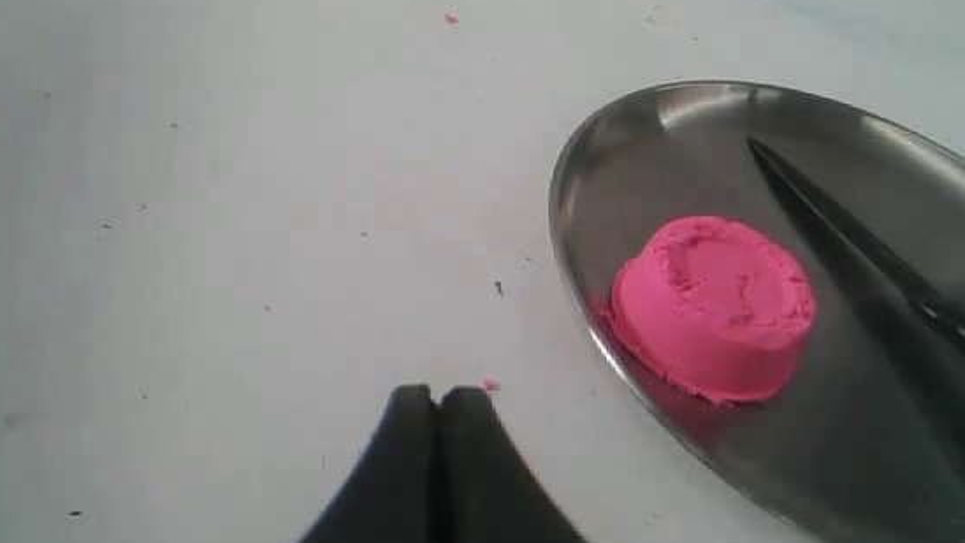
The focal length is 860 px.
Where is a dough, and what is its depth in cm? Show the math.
Pixel: (714, 310)
Edges: (637, 253), (797, 366)
Size in the image = sqrt((797 - 637)^2 + (366 - 253)^2) = 196 px
Actual size ≈ 6.9 cm
Distance = focal length * actual size / size in the image = 860 * 6.9 / 196 = 30.3 cm
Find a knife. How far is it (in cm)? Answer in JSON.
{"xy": [870, 259], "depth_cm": 38.5}
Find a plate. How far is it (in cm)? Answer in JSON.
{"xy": [589, 171], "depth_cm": 38.4}
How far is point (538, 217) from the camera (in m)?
0.36
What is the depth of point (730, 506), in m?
0.28
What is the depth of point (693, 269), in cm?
31.6
